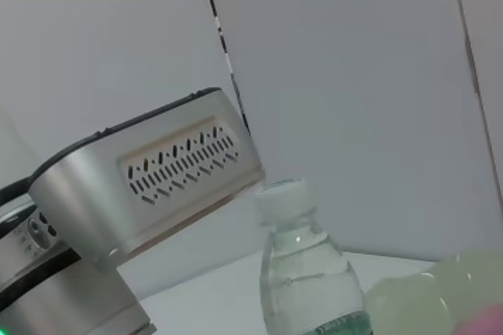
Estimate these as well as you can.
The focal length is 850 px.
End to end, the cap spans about 3.2 cm.
